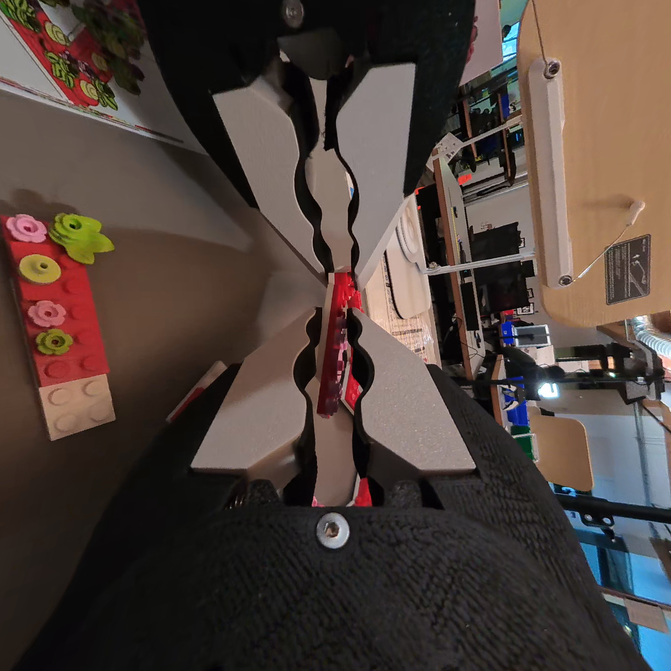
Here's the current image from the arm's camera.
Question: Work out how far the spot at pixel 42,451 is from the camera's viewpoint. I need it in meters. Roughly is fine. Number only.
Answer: 0.08

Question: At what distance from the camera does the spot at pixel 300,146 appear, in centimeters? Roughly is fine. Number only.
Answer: 10

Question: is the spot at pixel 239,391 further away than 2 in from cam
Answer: Yes.

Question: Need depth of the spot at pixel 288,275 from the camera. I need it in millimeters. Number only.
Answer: 182

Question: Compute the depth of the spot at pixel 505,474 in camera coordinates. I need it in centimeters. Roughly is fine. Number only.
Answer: 6

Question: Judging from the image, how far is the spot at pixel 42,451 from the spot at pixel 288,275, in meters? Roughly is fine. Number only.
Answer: 0.14

